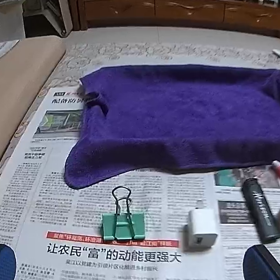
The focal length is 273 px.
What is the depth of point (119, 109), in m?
0.41
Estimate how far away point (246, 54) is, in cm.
58.6
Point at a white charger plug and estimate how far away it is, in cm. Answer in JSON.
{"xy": [200, 235], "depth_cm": 23.8}
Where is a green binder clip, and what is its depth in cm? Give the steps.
Pixel: (122, 225)
Endpoints: (104, 213), (144, 213)
Span in the image = 144 - 104 = 40 px
Actual span ≈ 3.9 cm
Depth = focal length × actual span / span in the image = 273 × 3.9 / 40 = 26.6 cm
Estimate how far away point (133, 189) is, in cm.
30.7
